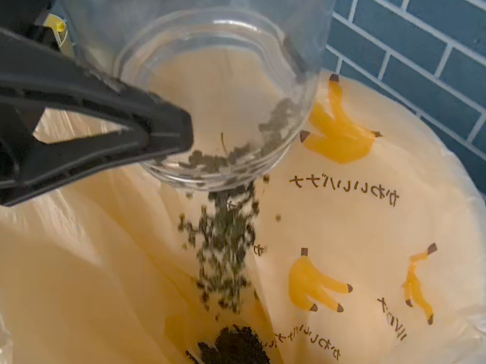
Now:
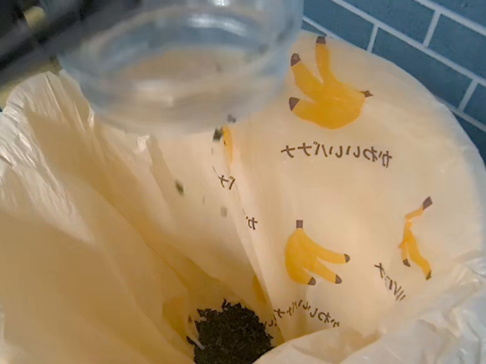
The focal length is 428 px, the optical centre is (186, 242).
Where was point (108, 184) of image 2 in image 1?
[117, 205]
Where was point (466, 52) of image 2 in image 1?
[477, 87]
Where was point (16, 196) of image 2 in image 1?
[28, 219]
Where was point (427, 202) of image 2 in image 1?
[432, 248]
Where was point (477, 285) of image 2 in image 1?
[478, 341]
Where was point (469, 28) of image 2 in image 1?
[480, 63]
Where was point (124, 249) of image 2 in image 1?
[130, 270]
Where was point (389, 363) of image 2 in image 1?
out of view
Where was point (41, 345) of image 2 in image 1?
out of view
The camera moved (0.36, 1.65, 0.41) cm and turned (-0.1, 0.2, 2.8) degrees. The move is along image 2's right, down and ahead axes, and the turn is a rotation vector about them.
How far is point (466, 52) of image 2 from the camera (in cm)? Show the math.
Match in image 1: (477, 87)
Lens distortion: small, but non-square pixels can throw off triangulation
Depth by eye ≈ 42.4 cm
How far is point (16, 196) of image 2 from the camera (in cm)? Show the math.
Match in image 1: (28, 219)
Lens distortion: small
Corrected for the turn = (28, 219) rotated by (0.1, -0.2, -2.8) degrees = (25, 226)
Disparity in y = 226 − 196 = 30 px
Pixels from centre = 226 − 242 = -16 px
Depth = (focal length × move down − pixels from centre × move ahead) ÷ disparity = (428 × 1.65 − (-16) × 0.41) ÷ 30 = (706.2 − (-6.56)) ÷ 30 = 712.76 ÷ 30 = 23.8 cm
